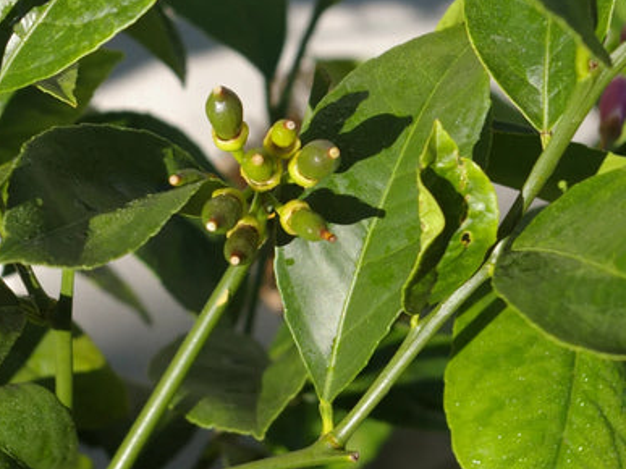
Q: What's the distance to the glossy green leaf at [374, 198] from the camera position (millimeters)? Roughly is fine. Return JSON.
A: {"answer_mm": 447}
Q: In this photo, does the green unripe lime at [224, 114] lie less than 200 millimeters from the point the shot was taken from? Return JSON.
A: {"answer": false}
Q: What's the z-distance of the cluster of green fruit at [264, 180] from the camera (millimeters)? Roughly is fine. Return JSON.
A: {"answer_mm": 412}
Q: Check whether the distance from the camera to the point at [414, 114] exceeds 1000 millimeters. Return JSON.
A: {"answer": false}
Q: Next, the distance between the green unripe lime at [224, 114] and the point at [554, 290]. Use millimeters. Roughly is fine. Return JSON.
A: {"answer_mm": 84}
Q: Compute the depth of the point at [554, 290] in camera coordinates. Use millimeters. Roughly is fine. Return JSON.
A: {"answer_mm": 395}
Q: Along the viewing direction, how far away is the point at [269, 170] (millimeters)? Roughly is fine. Return JSON.
A: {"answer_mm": 412}
